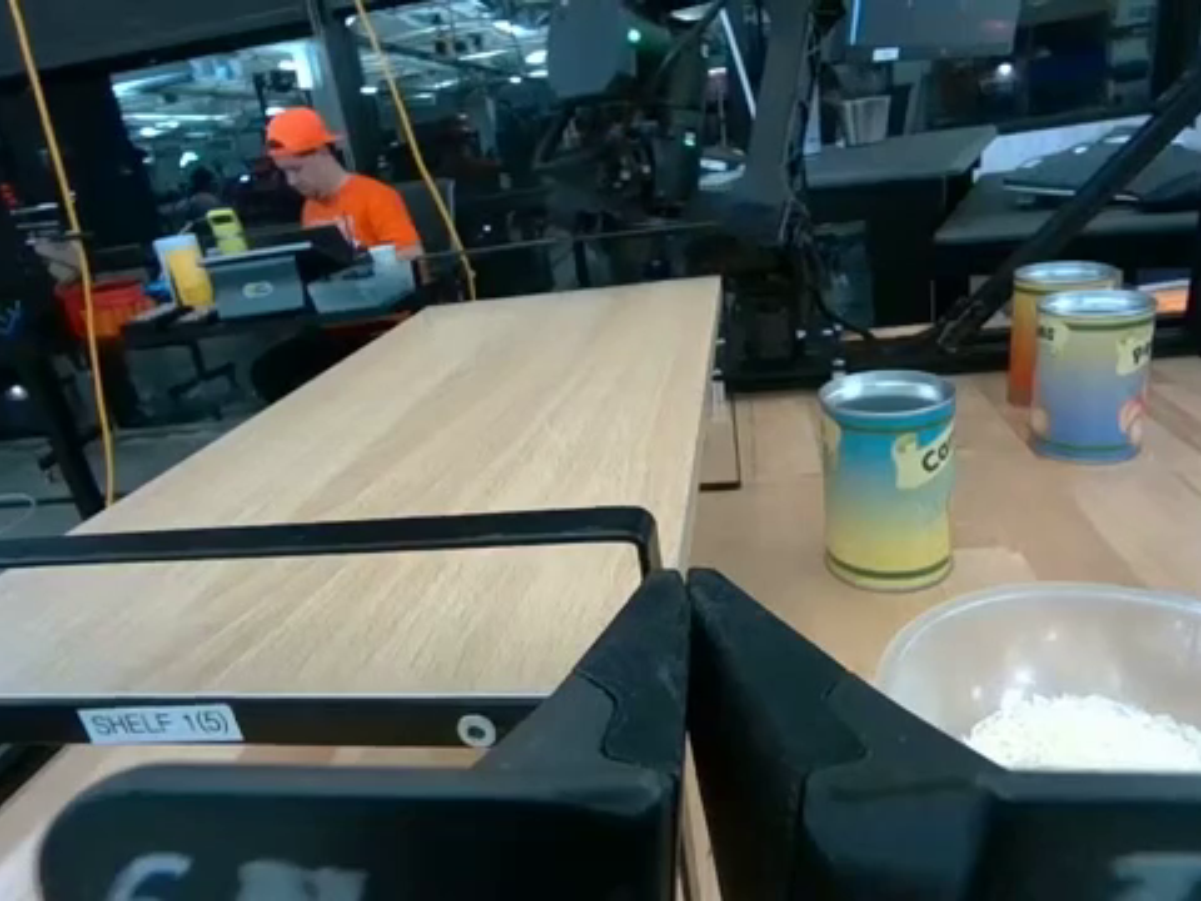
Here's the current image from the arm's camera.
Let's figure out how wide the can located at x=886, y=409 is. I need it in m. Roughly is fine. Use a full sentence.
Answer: Edge to edge, the can located at x=886, y=409 spans 0.06 m.
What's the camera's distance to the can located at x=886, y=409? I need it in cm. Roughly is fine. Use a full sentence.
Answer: In camera coordinates, the can located at x=886, y=409 has a depth of 40 cm.
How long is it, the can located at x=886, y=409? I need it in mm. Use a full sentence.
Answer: Tip to tip, the can located at x=886, y=409 measures about 114 mm.
